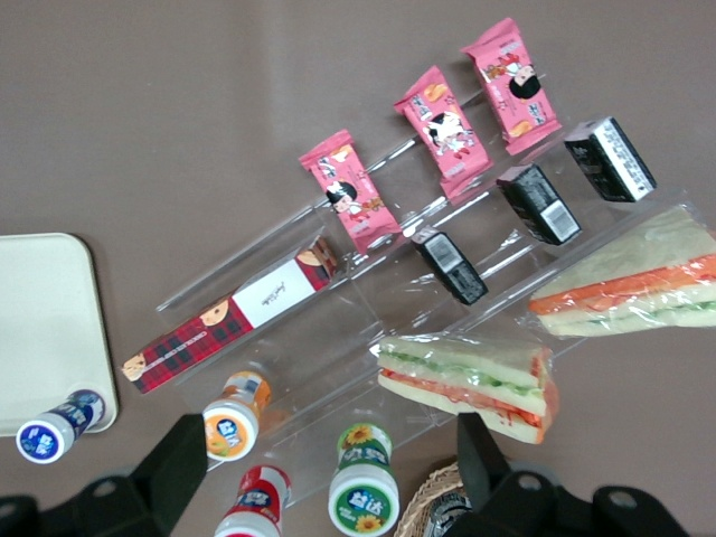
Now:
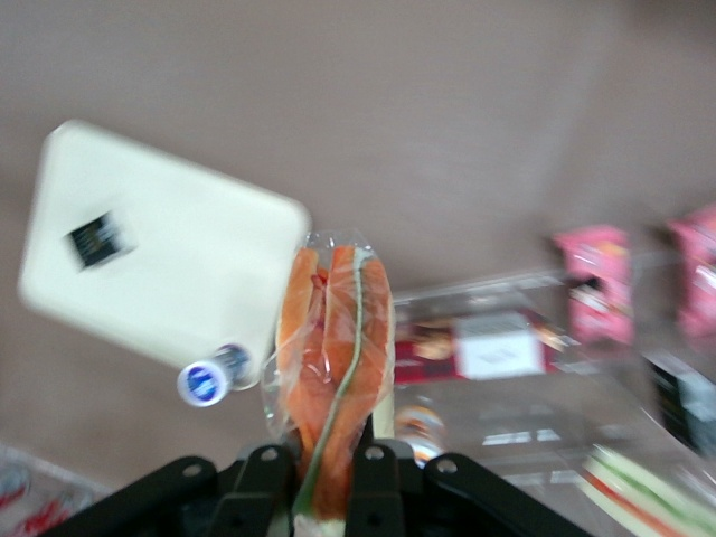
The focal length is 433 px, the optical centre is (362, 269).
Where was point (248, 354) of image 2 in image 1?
[95, 392]
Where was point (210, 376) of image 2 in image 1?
[43, 432]
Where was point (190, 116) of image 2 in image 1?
out of view
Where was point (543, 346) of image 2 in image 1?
[306, 267]
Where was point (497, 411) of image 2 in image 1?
[341, 344]
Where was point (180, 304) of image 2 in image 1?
[10, 376]
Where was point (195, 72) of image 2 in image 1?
out of view
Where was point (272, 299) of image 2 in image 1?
[92, 332]
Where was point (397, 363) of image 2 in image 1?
[190, 341]
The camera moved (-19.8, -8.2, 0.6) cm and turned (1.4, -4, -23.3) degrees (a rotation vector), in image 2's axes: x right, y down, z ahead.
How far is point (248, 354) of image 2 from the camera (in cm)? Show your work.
Match in image 1: (95, 392)
Lens distortion: small
With the camera's turn undone = (95, 392) rotated by (-1.4, 4, 23.3) degrees = (106, 292)
Shift in x = 106 - 248 = -142 px
Pixels from centre = 106 - 362 = -256 px
Depth = (focal length * move right - pixels from centre * move ahead) / shift = (433 * (-19.8) - (-256) * 0.6) / (-142) = (-8573.4 - (-153.6)) / (-142) = -8419.8 / (-142) = 59.3 cm
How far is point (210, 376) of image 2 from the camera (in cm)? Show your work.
Match in image 1: (43, 432)
Lens distortion: small
With the camera's turn undone = (43, 432) rotated by (-1.4, 4, 23.3) degrees = (47, 307)
Shift in x = 47 - 210 = -163 px
Pixels from centre = 47 - 362 = -315 px
Depth = (focal length * move right - pixels from centre * move ahead) / shift = (433 * (-19.8) - (-315) * 0.6) / (-163) = (-8573.4 - (-189)) / (-163) = -8384.4 / (-163) = 51.4 cm
